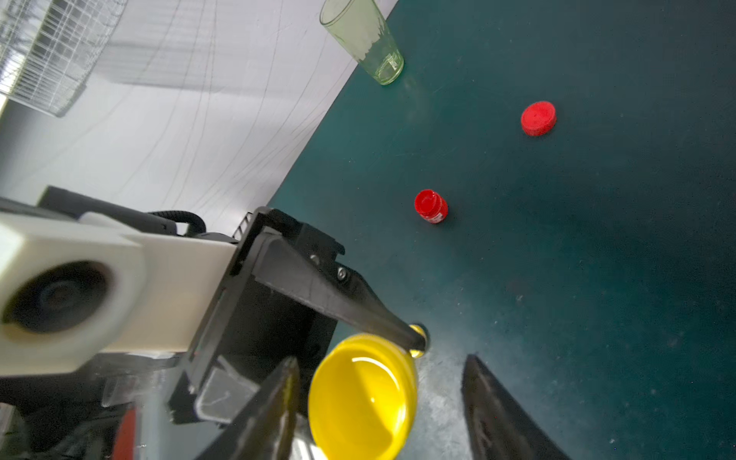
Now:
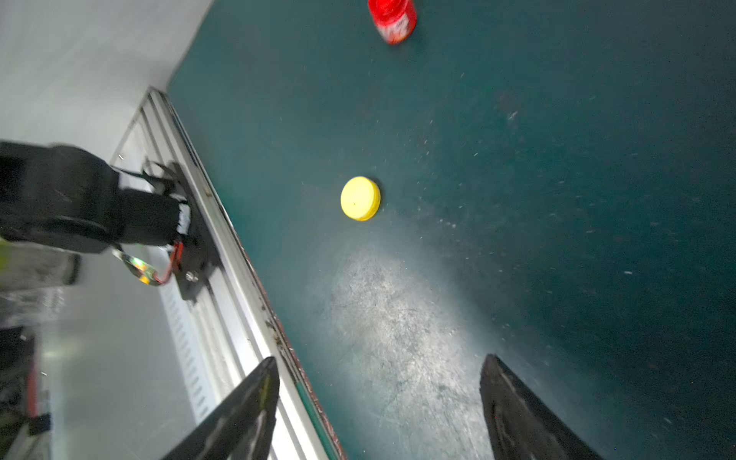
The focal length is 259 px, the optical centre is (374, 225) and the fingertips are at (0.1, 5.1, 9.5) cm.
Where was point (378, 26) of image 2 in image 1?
[420, 216]
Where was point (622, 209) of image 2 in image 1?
[604, 388]
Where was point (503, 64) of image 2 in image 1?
[511, 256]
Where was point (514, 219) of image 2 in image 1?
[526, 381]
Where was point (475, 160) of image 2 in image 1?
[495, 326]
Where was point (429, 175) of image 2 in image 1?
[462, 331]
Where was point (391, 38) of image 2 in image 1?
[430, 221]
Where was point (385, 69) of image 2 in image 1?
[426, 240]
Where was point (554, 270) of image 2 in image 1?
[560, 429]
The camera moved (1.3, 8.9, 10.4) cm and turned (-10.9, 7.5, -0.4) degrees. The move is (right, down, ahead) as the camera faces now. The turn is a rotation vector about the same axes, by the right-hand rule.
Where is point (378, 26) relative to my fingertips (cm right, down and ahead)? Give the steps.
Match in image 1: (420, 216)
Lens distortion: small, but non-square pixels can throw off triangulation
Depth ~ 22.8 cm
Right of the camera ~ 0.3 cm
Down from the camera ~ -16.3 cm
Offset = (right, down, depth) - fingertips = (0.3, -16.3, 22.8) - (0.1, 5.1, 9.5) = (0.2, -21.4, 13.3) cm
Between the fingers? no
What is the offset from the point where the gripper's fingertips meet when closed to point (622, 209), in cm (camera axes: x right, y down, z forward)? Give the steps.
Match in image 1: (604, 388)
Lens distortion: small, but non-square pixels can throw off triangulation
Depth ~ 14.6 cm
Right of the camera = (x - centre x) * depth / focal length = (622 - 374) * 14.6 / 259 = 14.0 cm
Down from the camera = (y - centre y) * depth / focal length = (209 - 225) * 14.6 / 259 = -0.9 cm
Offset = (right, down, depth) - fingertips = (14.0, -0.9, 14.6) - (0.1, 5.1, 9.5) = (13.9, -6.0, 5.1) cm
Between the fingers? no
